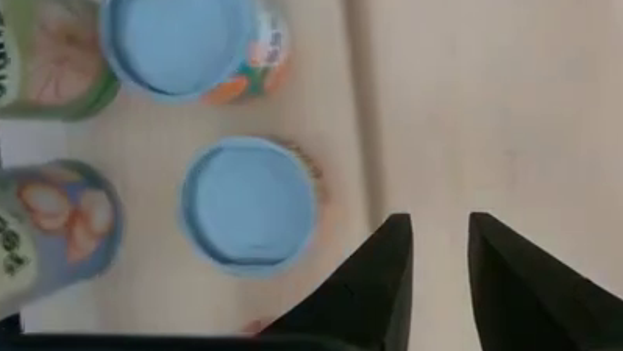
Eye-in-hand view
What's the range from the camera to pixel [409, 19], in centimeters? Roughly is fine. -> 29
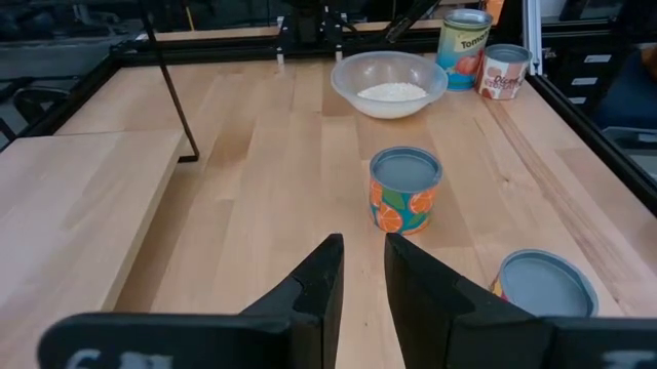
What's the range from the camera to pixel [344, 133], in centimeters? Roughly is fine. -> 44
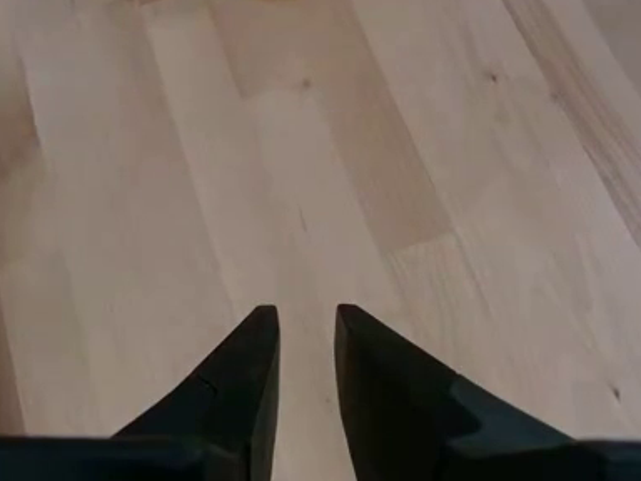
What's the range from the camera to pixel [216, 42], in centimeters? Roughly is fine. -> 37
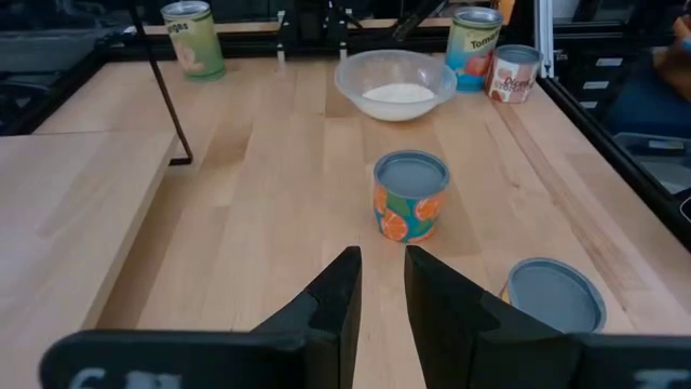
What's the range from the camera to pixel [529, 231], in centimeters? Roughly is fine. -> 33
